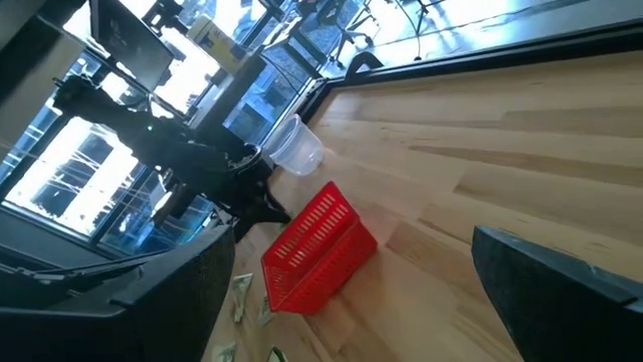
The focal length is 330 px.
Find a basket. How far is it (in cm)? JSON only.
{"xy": [340, 247], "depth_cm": 36.4}
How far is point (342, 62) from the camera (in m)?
3.18
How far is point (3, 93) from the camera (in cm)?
249.7
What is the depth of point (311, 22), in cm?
307.2
